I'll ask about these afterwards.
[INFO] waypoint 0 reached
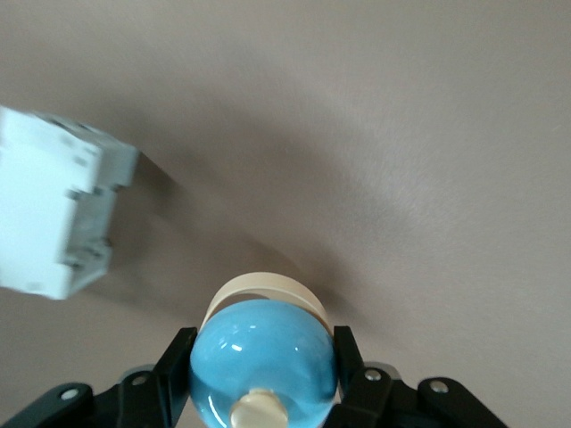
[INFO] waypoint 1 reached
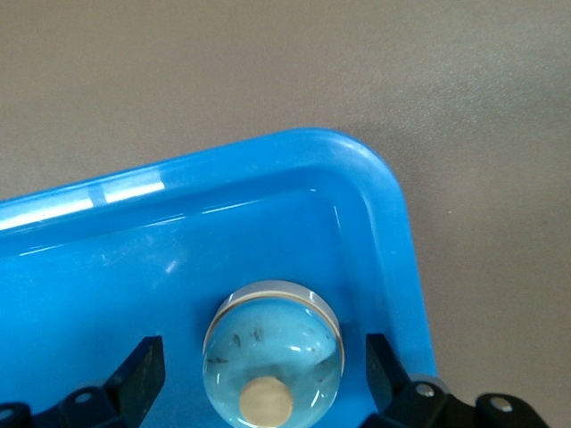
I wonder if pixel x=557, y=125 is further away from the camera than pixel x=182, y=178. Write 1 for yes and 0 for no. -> 1
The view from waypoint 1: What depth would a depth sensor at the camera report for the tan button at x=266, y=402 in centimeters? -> 12.5 cm
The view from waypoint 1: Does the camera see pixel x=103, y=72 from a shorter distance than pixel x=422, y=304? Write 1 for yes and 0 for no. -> 0
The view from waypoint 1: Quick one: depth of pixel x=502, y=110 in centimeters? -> 14.8 cm
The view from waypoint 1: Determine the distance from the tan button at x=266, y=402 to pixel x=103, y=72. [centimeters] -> 15.7 cm
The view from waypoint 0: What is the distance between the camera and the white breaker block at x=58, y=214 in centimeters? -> 14.8 cm
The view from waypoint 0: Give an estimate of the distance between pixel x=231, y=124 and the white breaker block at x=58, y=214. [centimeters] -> 8.7 cm
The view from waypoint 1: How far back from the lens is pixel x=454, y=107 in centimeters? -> 14.9 cm
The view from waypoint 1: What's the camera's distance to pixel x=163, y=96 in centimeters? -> 15.6 cm
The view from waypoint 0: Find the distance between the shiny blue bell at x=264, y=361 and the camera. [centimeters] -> 11.6 cm
